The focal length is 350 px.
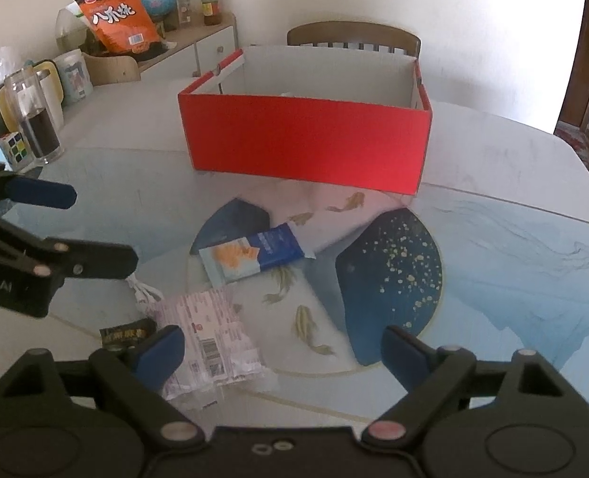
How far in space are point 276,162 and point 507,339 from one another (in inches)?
11.99

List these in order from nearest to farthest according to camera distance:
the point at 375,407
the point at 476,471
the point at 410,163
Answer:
the point at 476,471
the point at 375,407
the point at 410,163

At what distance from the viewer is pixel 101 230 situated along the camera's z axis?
36.3cm

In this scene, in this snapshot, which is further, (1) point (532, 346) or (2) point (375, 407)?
(1) point (532, 346)

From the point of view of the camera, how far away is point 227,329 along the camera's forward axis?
23.2 centimetres

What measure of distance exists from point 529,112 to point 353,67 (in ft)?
3.328

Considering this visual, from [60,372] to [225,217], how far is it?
30.6 centimetres

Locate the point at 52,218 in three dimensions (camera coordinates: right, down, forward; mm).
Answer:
(-318, -28, 384)

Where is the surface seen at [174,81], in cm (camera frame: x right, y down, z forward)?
(-27.1, -36.3, 71.2)

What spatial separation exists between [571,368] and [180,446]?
0.325m

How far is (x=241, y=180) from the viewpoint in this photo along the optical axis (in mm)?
416

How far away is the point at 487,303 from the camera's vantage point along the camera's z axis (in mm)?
279

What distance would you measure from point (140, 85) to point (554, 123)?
141.6 centimetres

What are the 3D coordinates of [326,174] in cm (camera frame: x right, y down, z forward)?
(3.7, -7.3, 39.5)

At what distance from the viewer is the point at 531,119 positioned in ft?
3.510

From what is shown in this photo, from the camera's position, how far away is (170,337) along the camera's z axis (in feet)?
0.358

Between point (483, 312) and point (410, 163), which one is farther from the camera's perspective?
point (410, 163)

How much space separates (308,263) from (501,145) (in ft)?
1.295

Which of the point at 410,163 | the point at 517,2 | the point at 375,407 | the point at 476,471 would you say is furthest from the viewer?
the point at 517,2

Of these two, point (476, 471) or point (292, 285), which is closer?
point (476, 471)

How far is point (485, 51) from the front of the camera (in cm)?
96.9

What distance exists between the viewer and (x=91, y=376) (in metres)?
0.074

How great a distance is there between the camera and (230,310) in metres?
0.243
